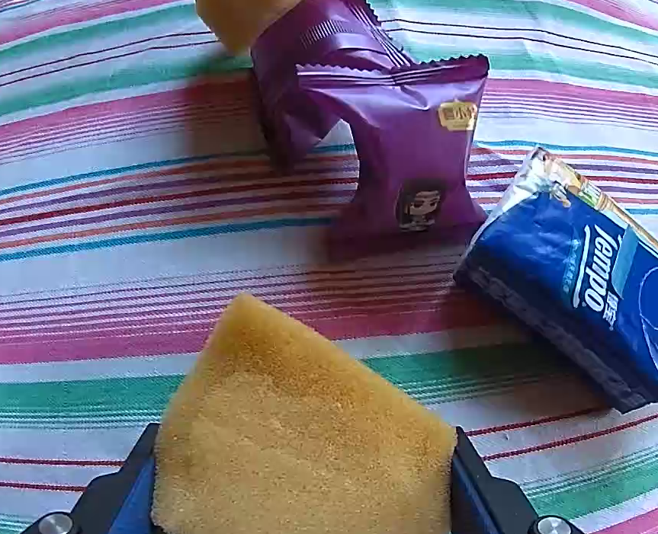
Of the spot at pixel x=162, y=224 and the spot at pixel x=454, y=501, the more distant from the viewpoint is the spot at pixel x=162, y=224.
The range from the camera to the spot at pixel x=572, y=357 is 0.12 m.
Out of the spot at pixel x=564, y=20 and the spot at pixel x=317, y=342, closest to the camera is the spot at pixel x=317, y=342.
